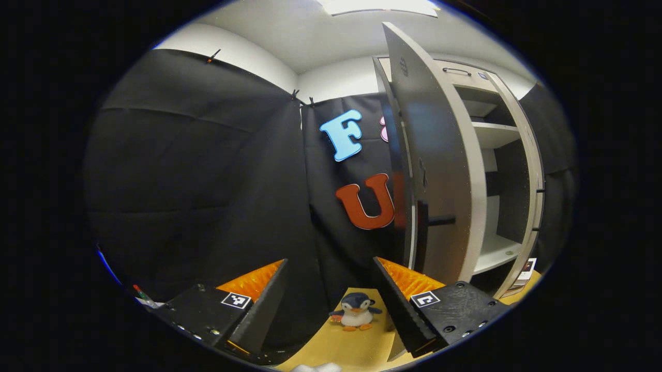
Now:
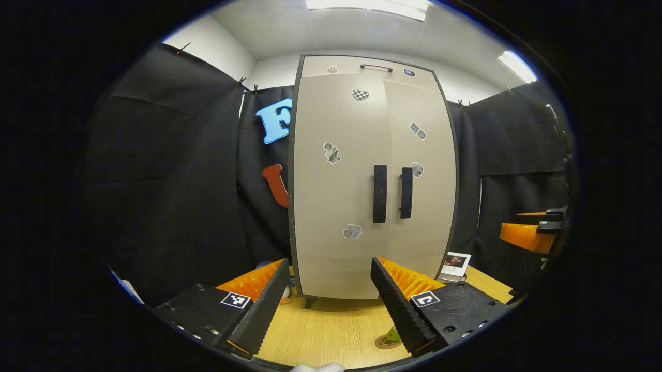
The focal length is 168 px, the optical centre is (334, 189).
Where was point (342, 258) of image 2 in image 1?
hidden
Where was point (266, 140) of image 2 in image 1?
[337, 158]
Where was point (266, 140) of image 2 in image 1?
[337, 157]
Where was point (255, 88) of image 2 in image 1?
[311, 101]
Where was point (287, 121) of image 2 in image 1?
[358, 135]
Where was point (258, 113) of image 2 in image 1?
[322, 128]
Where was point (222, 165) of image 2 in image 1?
[291, 188]
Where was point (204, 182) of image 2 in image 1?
[273, 208]
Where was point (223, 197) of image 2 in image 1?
[295, 223]
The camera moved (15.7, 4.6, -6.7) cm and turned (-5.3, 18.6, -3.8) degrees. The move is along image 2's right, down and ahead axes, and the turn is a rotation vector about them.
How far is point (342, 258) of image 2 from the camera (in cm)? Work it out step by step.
Same point in image 1: hidden, so can't triangulate
Estimated depth ~ 41.8 cm
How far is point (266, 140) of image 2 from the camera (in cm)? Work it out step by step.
Same point in image 1: (337, 157)
Lens distortion: too large to triangulate
Estimated depth ~ 92.1 cm
